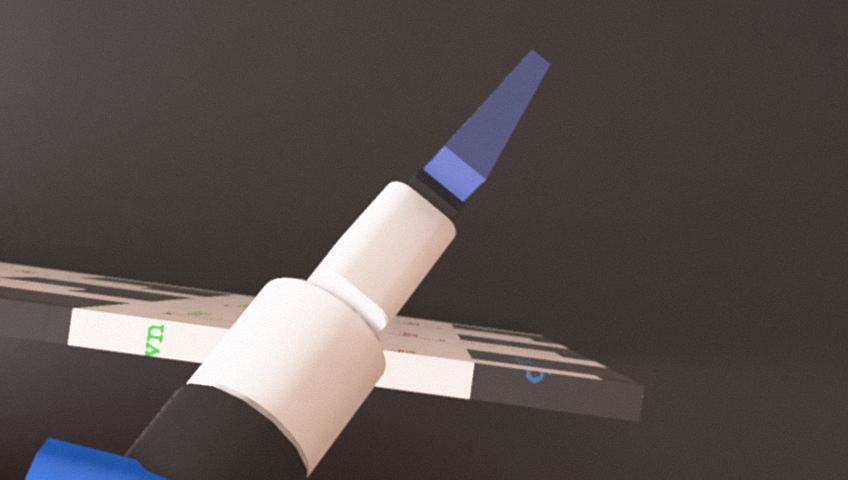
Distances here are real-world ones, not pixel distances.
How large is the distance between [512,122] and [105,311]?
1.186 ft

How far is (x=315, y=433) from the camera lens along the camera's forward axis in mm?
778

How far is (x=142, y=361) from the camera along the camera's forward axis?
204.1cm

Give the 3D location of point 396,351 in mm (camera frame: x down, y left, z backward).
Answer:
(62, 15, -1094)

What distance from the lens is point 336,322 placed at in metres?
0.79

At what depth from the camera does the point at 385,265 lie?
0.80 meters

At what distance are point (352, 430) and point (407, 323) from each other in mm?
291

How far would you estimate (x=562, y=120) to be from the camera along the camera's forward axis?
204.6 cm

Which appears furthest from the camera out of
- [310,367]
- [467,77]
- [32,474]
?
[467,77]

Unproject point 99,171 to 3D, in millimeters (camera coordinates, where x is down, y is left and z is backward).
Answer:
(-71, 335, -2045)

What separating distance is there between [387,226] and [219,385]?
3.78 inches

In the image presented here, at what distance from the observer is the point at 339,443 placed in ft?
6.69

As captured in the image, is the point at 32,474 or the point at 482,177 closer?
the point at 32,474

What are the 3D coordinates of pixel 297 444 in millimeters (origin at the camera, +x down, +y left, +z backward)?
(80, 49, -771)

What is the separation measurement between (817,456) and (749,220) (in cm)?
25.3

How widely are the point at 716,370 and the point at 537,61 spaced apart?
4.012 ft

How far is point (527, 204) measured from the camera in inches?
80.49

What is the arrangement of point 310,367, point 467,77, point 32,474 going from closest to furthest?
point 32,474, point 310,367, point 467,77

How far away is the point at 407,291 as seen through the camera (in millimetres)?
800

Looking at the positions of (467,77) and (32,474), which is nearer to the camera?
(32,474)

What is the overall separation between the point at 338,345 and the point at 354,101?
4.176ft

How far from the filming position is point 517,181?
204.5cm
